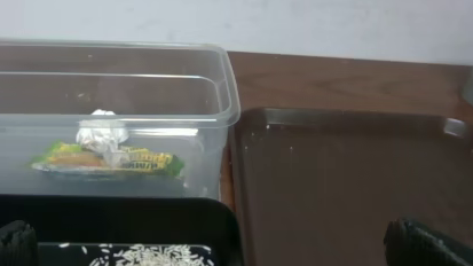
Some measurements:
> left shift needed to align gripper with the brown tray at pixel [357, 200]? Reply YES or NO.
NO
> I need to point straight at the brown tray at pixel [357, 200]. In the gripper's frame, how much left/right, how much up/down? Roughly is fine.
The sideways and vertical offset from the gripper's axis to the brown tray at pixel [357, 200] is 0.13 metres to the right and 0.15 metres down.
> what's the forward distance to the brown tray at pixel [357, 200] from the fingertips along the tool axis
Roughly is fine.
The brown tray at pixel [357, 200] is 0.20 metres ahead.
